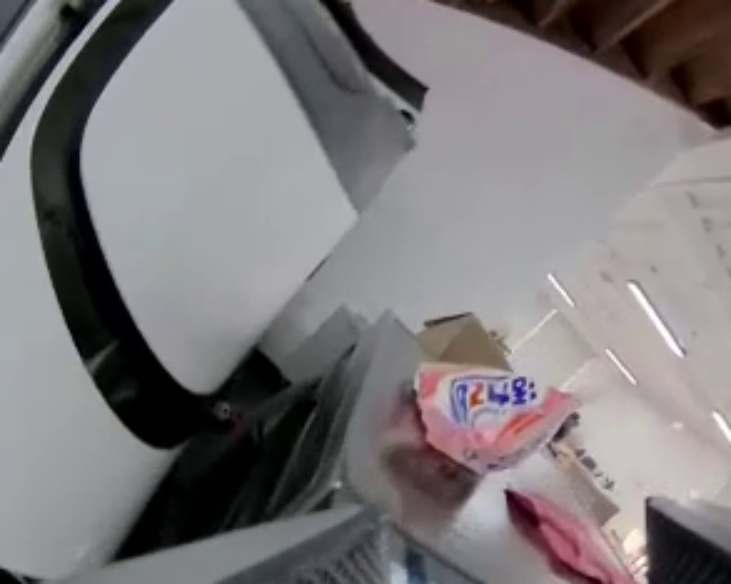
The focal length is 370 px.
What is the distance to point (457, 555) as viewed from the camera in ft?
0.798

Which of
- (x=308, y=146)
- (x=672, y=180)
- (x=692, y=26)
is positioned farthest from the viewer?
(x=672, y=180)

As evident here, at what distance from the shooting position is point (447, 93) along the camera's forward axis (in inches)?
56.66

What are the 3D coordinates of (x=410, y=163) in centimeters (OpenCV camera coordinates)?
(16.2, -52.4, 151.9)

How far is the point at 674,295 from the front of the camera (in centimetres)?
285.8

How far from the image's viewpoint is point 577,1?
113.5 cm

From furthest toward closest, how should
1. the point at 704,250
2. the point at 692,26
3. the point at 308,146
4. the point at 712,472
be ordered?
the point at 712,472
the point at 704,250
the point at 692,26
the point at 308,146

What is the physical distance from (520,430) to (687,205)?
2.619 metres

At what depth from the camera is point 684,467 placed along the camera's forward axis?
405.5 cm

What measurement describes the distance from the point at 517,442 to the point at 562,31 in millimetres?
1711

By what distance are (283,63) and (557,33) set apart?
5.117ft

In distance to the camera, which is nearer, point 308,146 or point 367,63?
point 308,146

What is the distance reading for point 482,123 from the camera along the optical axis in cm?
144.6

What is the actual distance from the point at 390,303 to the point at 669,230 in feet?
7.146

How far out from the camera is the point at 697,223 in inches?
74.55

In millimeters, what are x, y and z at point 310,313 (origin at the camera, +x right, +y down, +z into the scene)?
(-238, 90, 1704)

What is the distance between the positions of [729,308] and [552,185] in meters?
2.067

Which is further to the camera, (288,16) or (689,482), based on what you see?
(689,482)

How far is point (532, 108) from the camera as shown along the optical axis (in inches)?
55.27

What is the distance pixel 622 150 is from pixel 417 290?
1.147 meters

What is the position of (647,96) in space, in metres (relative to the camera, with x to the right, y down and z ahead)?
(1.199, -0.962, 1.299)

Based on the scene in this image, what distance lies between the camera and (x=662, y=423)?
486.8cm

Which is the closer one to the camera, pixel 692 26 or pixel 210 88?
pixel 210 88
